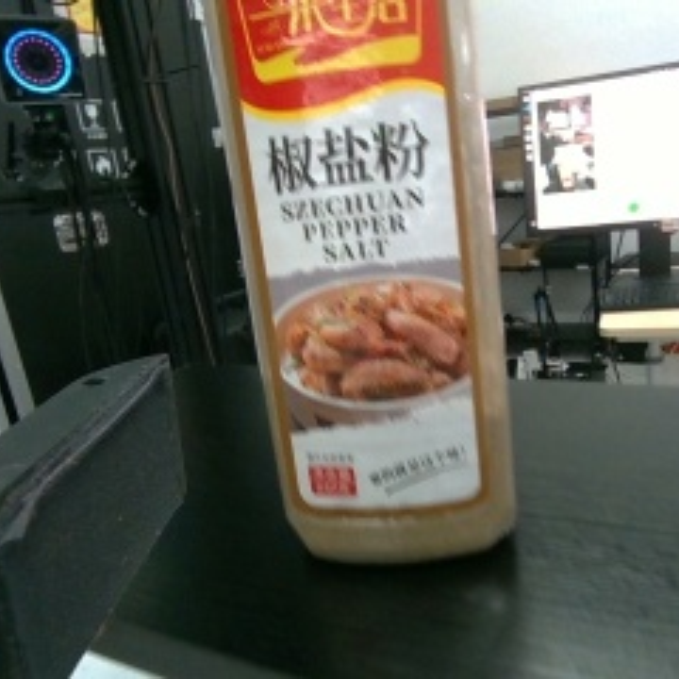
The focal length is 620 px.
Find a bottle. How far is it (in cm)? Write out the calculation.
Location: (369, 270)
Edges: (250, 289), (497, 256)
Span in pixels = √((497 − 250)² + (289 − 256)²) = 249 px
Actual span ≈ 6.7 cm
Depth = focal length × actual span / span in pixels = 620 × 6.7 / 249 = 16.7 cm
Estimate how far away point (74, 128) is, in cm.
110.4
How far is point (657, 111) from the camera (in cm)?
137.2
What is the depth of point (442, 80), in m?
0.151
